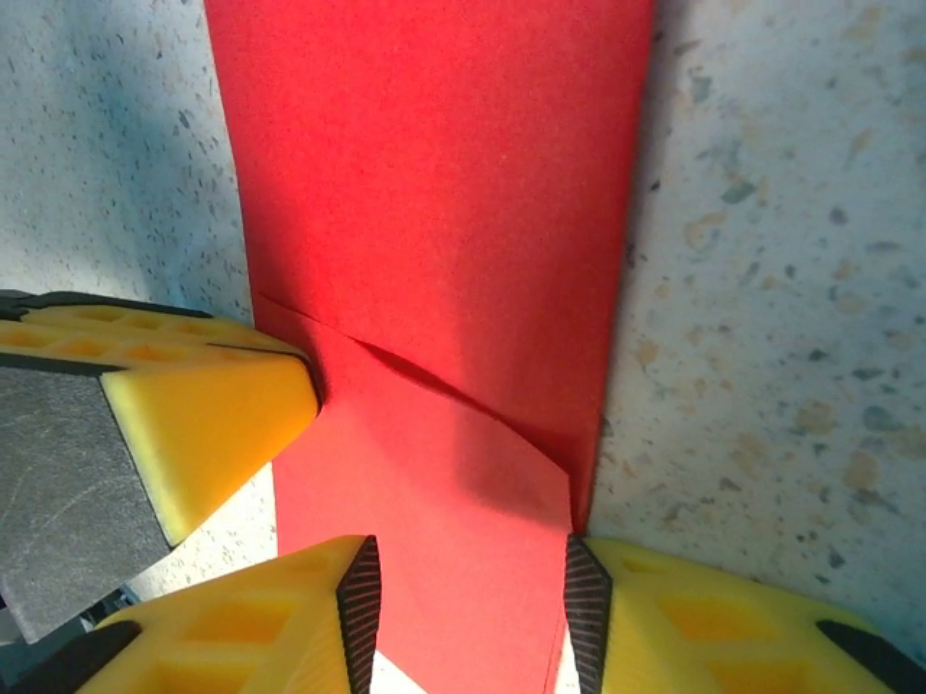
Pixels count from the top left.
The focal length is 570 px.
In the plane at right angles to the fingers, the tool must move to align with the red sheet at [431, 151] by 0.3 inches left and 2.4 inches up.
In the pointing direction, the distance still to close between the jaws and the red sheet at [431, 151] is 0.9 inches.
